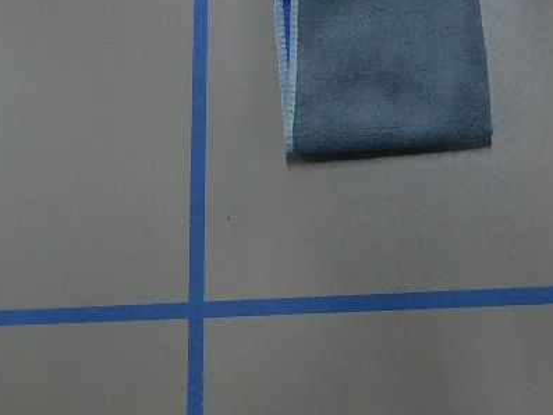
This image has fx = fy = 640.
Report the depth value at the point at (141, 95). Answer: 43.9 centimeters
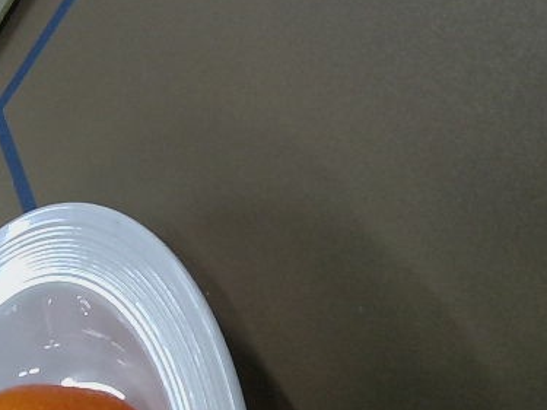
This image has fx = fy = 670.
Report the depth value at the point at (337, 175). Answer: 21.4 centimeters
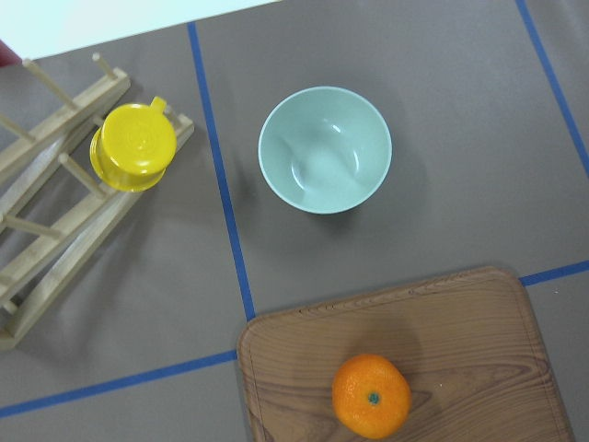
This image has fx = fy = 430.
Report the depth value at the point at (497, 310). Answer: 43.7 centimeters
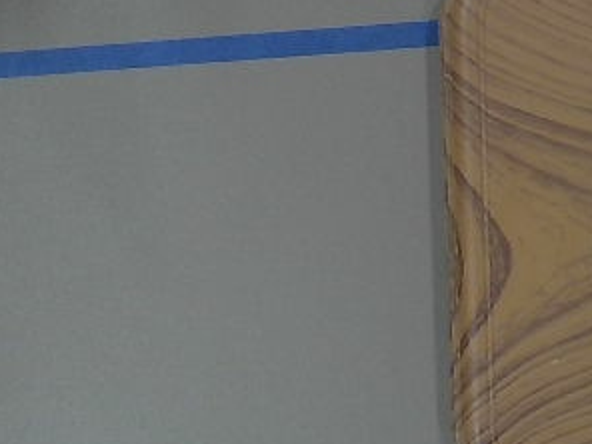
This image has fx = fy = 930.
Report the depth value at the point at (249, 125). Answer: 36.6 centimeters
